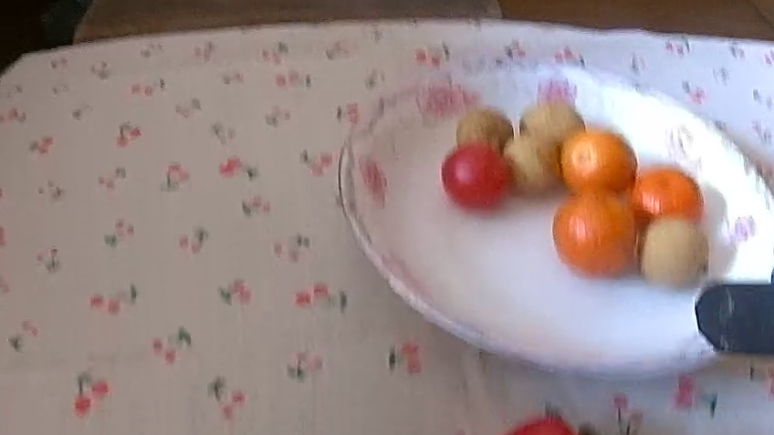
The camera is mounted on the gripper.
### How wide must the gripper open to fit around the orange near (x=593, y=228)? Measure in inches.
Roughly 1.3 inches

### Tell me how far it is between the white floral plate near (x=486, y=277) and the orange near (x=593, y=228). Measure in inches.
Roughly 1.8 inches

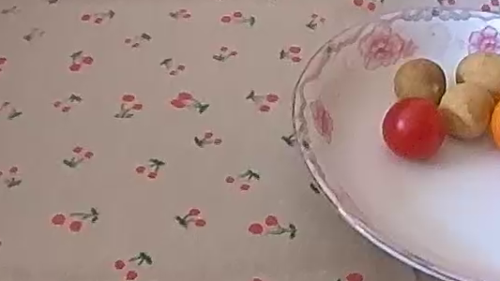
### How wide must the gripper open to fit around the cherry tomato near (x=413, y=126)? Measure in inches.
Roughly 1.1 inches

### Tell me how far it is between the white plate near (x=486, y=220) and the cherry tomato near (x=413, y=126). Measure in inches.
Roughly 2.0 inches

